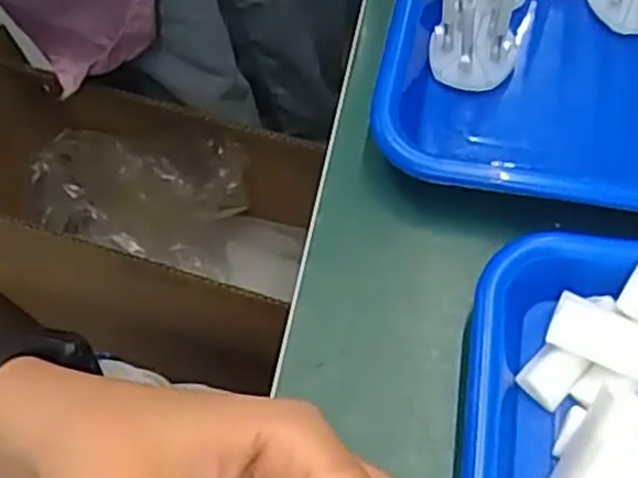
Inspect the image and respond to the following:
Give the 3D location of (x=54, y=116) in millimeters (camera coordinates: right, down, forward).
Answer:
(-269, -125, 798)

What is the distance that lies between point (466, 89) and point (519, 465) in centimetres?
16.2

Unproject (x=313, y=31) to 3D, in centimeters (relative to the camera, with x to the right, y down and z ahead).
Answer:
(-0.6, -22.1, 82.0)

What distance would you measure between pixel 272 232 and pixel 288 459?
73.9 cm

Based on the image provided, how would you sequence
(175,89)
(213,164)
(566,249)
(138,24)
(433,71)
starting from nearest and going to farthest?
1. (566,249)
2. (433,71)
3. (138,24)
4. (175,89)
5. (213,164)

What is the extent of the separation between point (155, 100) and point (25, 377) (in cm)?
47.3

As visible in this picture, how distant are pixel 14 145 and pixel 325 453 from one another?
676 millimetres

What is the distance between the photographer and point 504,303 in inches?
11.37

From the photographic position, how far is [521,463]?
27.7 cm

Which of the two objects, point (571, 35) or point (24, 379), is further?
point (571, 35)

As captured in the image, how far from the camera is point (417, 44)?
34.9 centimetres

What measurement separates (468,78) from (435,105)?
21mm

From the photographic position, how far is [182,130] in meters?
0.792

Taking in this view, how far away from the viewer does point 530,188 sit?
0.298 metres

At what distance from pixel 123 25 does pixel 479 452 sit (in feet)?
1.527

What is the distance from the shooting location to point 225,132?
778 millimetres

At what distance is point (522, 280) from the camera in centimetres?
28.9

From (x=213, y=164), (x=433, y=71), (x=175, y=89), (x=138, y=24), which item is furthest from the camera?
(x=213, y=164)

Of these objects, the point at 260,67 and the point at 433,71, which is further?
the point at 260,67

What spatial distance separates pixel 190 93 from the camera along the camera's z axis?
712 mm

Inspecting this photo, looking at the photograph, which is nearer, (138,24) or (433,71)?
(433,71)

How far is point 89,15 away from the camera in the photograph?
2.021 feet

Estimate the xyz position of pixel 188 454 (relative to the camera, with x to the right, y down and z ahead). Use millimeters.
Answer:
(-36, 59, 214)
